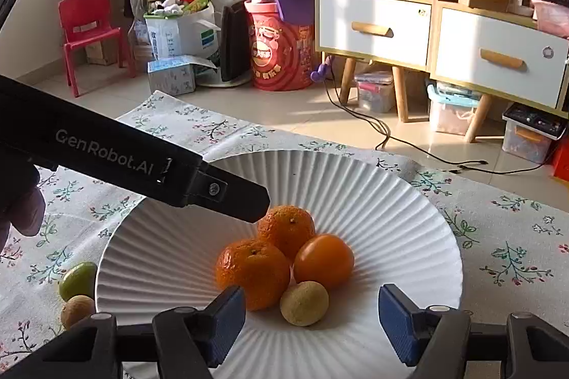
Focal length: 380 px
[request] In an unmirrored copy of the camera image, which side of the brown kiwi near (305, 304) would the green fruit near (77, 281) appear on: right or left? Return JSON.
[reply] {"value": "left"}
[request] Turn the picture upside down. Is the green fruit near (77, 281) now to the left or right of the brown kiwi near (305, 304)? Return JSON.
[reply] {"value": "right"}
